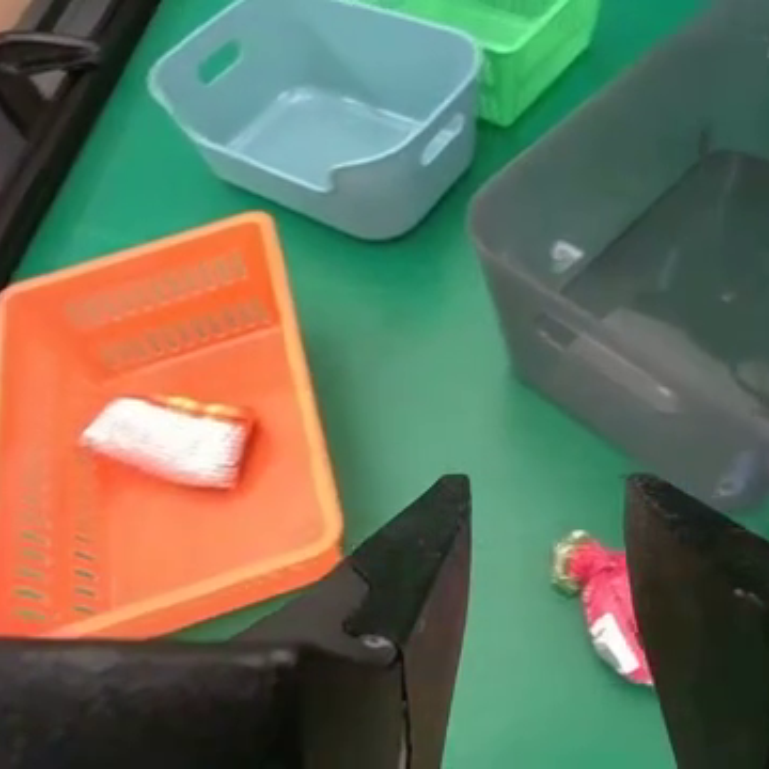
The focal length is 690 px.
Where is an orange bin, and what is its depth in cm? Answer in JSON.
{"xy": [231, 545], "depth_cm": 26.6}
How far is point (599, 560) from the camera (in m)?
0.231
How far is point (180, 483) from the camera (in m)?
0.281
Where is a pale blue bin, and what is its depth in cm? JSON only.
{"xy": [323, 107], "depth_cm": 40.2}
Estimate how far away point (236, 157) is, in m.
0.333
